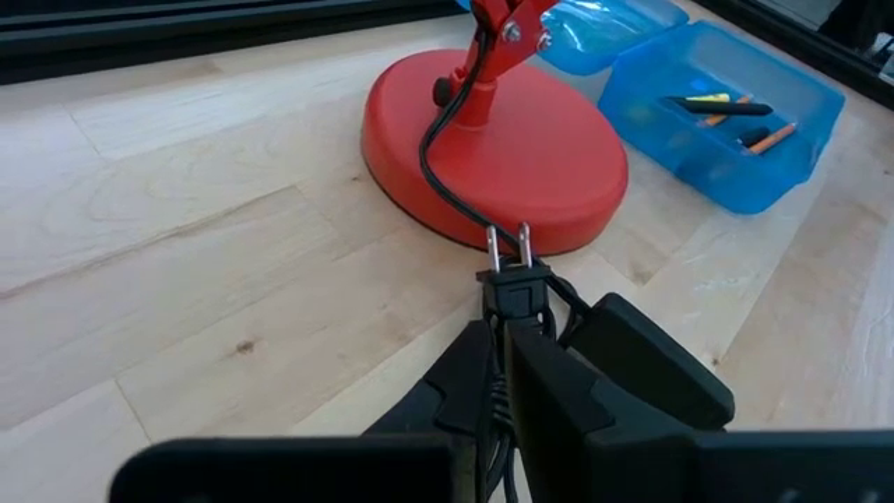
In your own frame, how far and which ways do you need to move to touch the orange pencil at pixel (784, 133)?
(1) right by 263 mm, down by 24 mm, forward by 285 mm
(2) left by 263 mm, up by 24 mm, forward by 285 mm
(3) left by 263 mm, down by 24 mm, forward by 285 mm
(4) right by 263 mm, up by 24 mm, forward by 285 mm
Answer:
4
